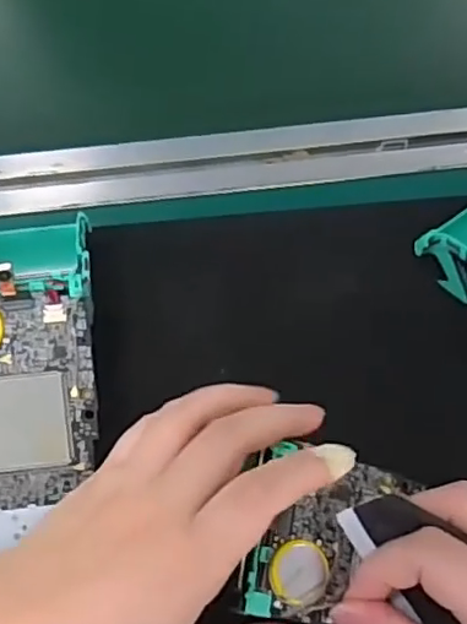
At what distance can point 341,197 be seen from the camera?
38.6 centimetres

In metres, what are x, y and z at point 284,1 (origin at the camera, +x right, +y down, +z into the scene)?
(0.040, -0.247, 0.575)

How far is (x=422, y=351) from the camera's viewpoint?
0.359 m

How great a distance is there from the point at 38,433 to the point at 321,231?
18.1 centimetres

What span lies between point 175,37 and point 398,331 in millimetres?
385

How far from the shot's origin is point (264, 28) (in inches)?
23.22

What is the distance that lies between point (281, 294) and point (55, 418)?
137mm

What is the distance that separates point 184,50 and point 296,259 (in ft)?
1.072

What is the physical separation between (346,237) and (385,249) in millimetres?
21

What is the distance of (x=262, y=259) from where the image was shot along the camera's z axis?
373 mm

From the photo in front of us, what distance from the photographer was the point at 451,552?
0.822 feet

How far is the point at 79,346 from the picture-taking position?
0.307 metres

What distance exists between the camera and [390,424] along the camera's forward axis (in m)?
0.358

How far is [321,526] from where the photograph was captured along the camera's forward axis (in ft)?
0.920

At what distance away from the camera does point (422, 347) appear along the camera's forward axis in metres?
0.359

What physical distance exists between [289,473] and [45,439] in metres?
0.117

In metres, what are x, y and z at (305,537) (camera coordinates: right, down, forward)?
(0.029, 0.091, 0.277)

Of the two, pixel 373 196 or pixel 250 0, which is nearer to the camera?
pixel 373 196

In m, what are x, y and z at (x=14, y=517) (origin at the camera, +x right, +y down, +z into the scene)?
(-0.098, 0.092, 0.297)
